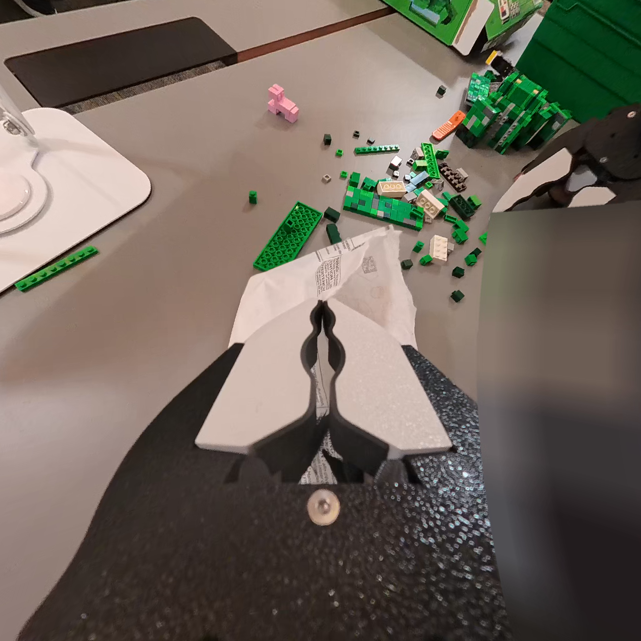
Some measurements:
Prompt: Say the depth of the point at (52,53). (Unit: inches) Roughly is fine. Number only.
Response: 13

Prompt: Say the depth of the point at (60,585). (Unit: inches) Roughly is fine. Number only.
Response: 2

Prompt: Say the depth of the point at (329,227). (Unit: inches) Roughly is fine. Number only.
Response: 12

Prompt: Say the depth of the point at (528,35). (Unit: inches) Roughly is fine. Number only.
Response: 22

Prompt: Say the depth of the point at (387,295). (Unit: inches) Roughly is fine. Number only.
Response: 6

